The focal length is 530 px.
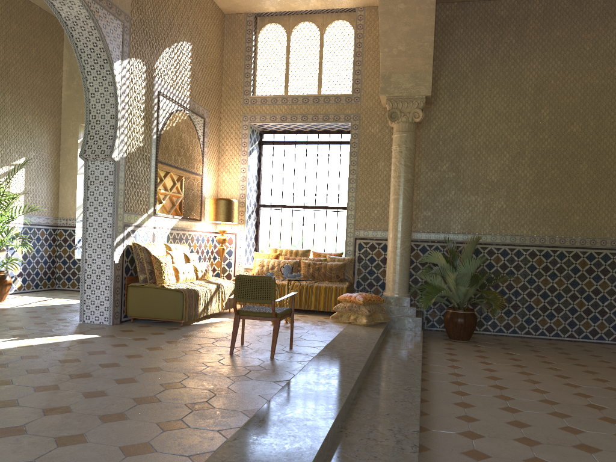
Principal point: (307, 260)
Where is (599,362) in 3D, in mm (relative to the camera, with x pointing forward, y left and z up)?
(10558, -5777, -2016)

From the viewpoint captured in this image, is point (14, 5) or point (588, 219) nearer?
point (588, 219)

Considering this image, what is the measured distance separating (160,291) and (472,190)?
8.03 meters

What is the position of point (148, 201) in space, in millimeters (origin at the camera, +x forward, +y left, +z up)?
(11255, 3362, 1245)

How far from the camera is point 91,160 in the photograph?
1011 centimetres

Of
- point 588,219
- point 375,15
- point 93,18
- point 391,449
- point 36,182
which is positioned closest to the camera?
point 391,449

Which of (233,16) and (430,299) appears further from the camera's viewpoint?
(233,16)

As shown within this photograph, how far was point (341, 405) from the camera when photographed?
225 inches

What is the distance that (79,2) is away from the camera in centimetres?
886

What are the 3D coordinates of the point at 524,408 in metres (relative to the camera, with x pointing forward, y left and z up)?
(7.14, -2.91, -1.98)

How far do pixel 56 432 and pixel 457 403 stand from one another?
5008 mm

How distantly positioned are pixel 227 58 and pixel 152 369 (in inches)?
416

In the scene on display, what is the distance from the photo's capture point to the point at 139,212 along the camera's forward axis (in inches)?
429

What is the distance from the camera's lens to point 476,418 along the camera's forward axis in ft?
21.8

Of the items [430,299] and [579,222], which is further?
[579,222]

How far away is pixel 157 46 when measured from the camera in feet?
37.0

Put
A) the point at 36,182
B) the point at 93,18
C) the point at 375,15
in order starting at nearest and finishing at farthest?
the point at 93,18
the point at 375,15
the point at 36,182

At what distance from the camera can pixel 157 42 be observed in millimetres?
11252

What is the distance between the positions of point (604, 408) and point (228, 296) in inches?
310

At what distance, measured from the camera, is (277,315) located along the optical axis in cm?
808

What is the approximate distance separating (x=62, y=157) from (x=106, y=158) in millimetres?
7098

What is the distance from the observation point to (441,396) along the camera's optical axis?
7555 millimetres

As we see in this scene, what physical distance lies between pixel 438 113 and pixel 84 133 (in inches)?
332
